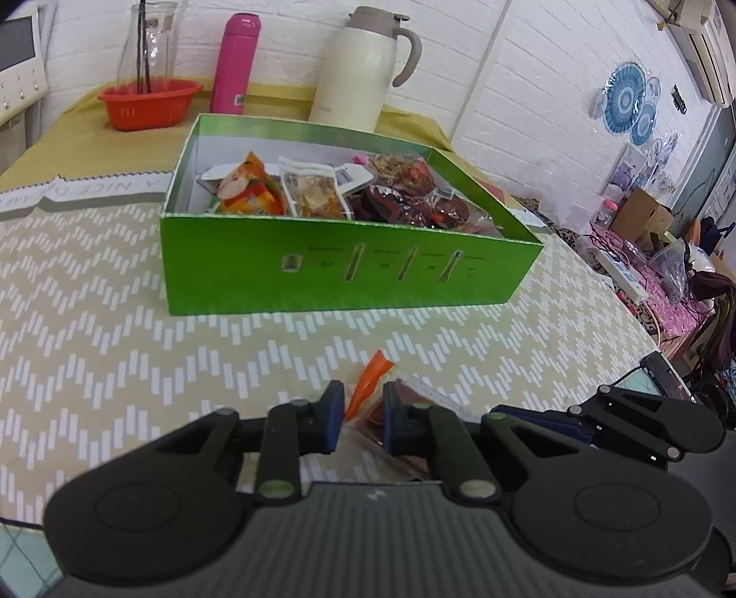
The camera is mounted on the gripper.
[INFO] camera-to-pixel (137,144) distance: 32.8cm.
[INFO] pixel (351,300) depth from viewpoint: 22.3cm.
[INFO] pixel (137,144) ↔ pixel (443,204) distance: 39.5cm.
[INFO] depth to pixel (419,265): 22.1cm.
[INFO] farther from lens, pixel (443,204) or pixel (143,399): Pixel (443,204).
[INFO] less depth (pixel (255,212) vs pixel (483,255)): Pixel (255,212).
[INFO] distance between pixel (419,265) and pixel (255,212): 10.9cm.
